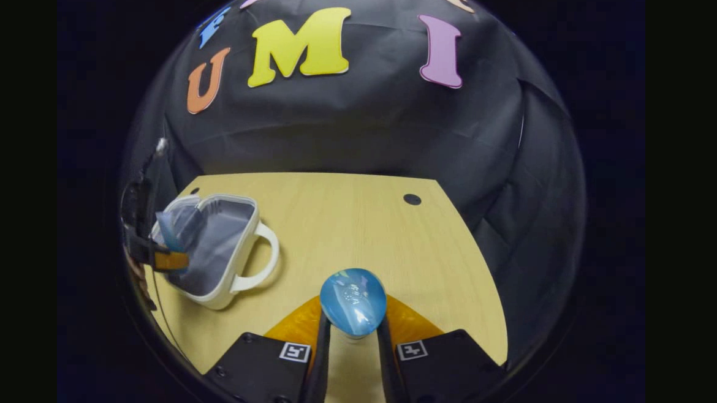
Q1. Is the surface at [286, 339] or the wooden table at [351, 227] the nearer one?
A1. surface at [286, 339]

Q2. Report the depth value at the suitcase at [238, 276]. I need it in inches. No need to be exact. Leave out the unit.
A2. 10

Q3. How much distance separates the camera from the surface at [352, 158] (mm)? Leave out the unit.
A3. 689

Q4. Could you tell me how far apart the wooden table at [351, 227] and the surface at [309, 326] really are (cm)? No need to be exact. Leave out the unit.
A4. 36

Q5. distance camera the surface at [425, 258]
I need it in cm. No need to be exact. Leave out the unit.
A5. 38

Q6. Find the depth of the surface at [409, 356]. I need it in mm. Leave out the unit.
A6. 60

